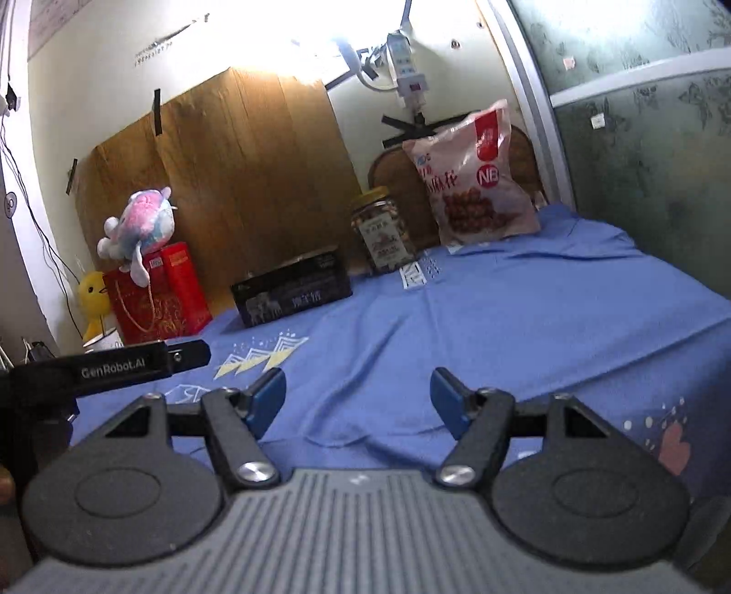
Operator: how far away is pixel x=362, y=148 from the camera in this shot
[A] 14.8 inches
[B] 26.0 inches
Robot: B
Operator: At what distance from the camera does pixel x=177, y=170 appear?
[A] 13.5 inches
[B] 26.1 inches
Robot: B
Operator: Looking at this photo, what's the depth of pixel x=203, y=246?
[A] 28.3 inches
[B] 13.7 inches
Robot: A
